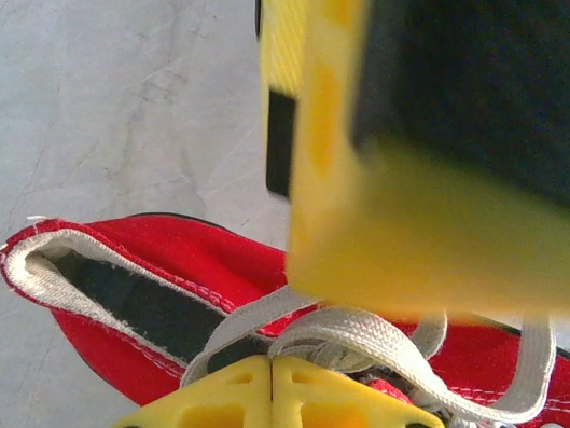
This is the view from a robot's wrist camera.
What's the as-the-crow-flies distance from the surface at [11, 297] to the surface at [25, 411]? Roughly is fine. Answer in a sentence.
The surface at [11, 297] and the surface at [25, 411] are 2in apart.
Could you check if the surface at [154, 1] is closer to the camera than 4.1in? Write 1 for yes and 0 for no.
0
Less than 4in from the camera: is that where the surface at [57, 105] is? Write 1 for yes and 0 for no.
0
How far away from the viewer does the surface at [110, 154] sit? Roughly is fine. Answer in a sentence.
The surface at [110, 154] lies at roughly 8in from the camera.
